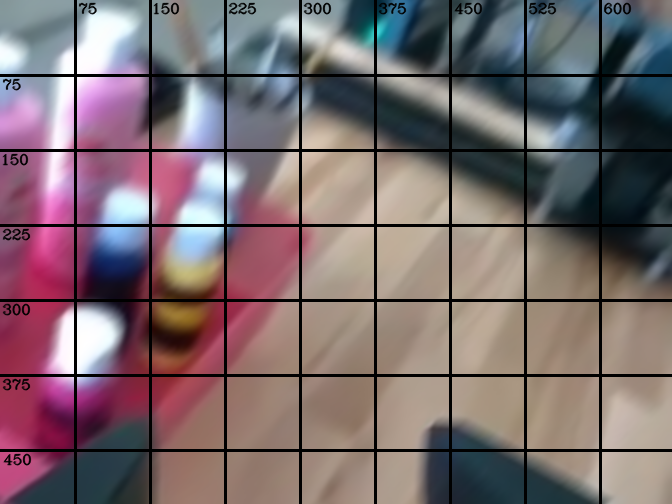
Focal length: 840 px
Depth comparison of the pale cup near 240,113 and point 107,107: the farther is the pale cup near 240,113.
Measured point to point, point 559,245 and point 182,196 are 14.0 inches apart.
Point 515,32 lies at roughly 115.8 inches from the camera.
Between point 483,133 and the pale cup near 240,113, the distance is 14.9 inches.
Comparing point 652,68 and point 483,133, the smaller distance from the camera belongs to point 652,68.
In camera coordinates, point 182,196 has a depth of 21.6 inches.
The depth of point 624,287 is 28.8 inches.
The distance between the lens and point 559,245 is 29.7 inches.
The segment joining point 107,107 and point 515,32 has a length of 104.8 inches.
